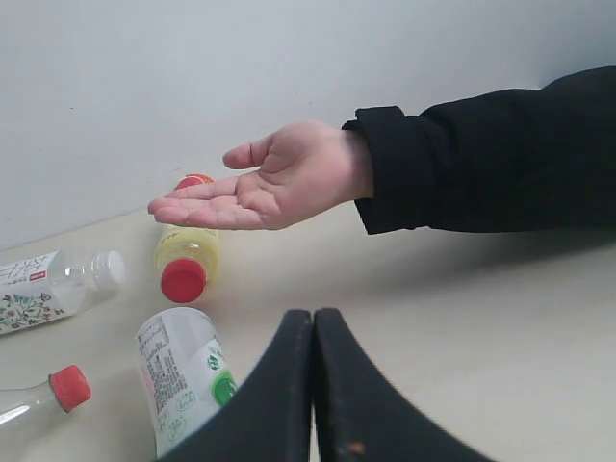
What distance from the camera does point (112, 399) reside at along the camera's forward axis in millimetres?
390

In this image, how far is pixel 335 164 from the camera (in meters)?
0.321

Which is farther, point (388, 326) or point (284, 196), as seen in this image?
point (388, 326)

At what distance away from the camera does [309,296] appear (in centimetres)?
43.6

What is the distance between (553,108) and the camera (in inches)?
12.67

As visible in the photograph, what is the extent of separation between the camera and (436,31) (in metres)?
0.641

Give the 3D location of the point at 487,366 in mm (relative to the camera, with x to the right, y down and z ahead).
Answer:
(125, 105, 329)

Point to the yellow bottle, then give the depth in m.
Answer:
(188, 254), 0.465 m

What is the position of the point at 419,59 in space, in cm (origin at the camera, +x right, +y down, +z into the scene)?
(15.5, -21.2, 65.7)

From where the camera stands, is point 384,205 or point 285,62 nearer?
point 384,205

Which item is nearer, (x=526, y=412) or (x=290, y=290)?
(x=526, y=412)

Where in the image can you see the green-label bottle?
(184, 376)

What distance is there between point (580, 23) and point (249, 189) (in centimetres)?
58.7

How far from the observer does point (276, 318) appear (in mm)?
422

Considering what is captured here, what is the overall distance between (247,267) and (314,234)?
0.081m

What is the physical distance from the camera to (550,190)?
0.327 meters

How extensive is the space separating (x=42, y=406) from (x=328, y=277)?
268mm

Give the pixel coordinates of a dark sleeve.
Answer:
(481, 159)

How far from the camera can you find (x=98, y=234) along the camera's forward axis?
0.662 m

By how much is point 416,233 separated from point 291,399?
0.417 meters
